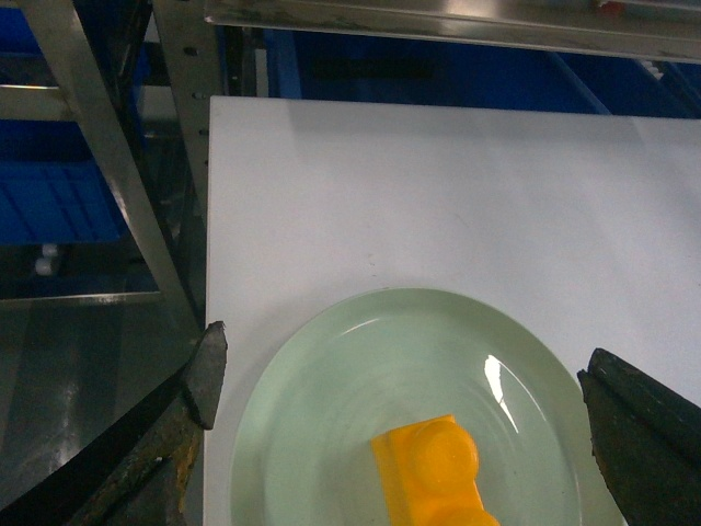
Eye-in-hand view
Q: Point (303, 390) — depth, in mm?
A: Estimated at 216 millimeters.
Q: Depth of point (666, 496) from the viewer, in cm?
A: Point (666, 496) sits about 7.7 centimeters away.
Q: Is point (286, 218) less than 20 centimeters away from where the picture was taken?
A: no
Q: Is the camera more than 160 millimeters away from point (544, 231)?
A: yes
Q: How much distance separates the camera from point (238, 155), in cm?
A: Depth: 28.4 centimeters.
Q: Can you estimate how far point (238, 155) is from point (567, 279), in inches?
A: About 9.1 inches.
